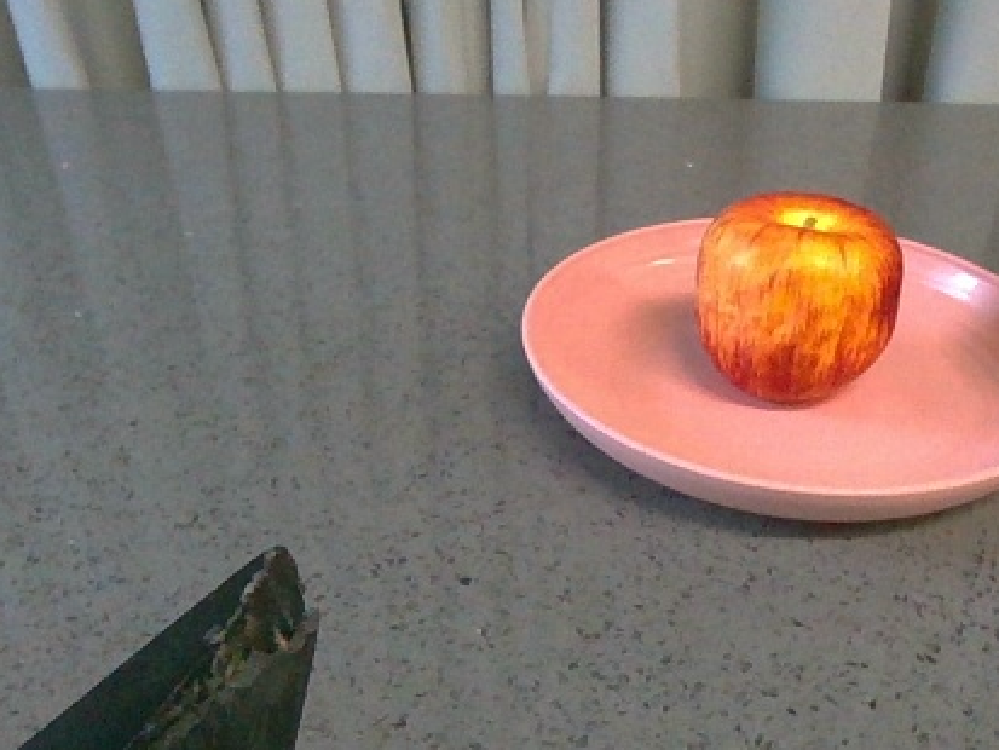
| the apple seen at column 799, row 298 separation from fingertips (centimeters) | 21.1 |
| end effector to the plate seen at column 632, row 344 axial (centimeters) | 24.5 |
